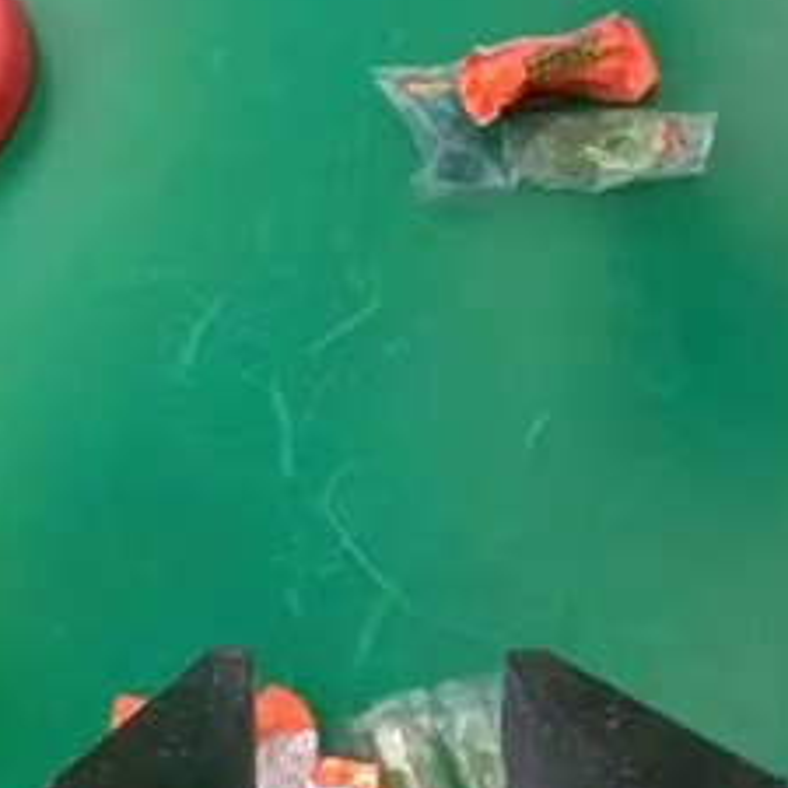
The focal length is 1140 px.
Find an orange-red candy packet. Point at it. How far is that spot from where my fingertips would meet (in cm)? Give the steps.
Where the fingertips would meet: pixel (385, 699), depth ≈ 11.0 cm
Orange-red candy packet: pixel (593, 64), depth ≈ 43.3 cm
Forward = object depth - fingertip depth = 43.3 - 11.0 = 32.3 cm
Right of the fingertips ≈ 11.0 cm
Down from the fingertips ≈ -18.6 cm
Total distance = √(forward² + right² + down²) = √(32.3² + 11.0² + (-18.6)²) = 38.9 cm
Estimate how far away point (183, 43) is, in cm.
50.1
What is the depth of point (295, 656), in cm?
40.3
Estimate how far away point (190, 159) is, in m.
0.48
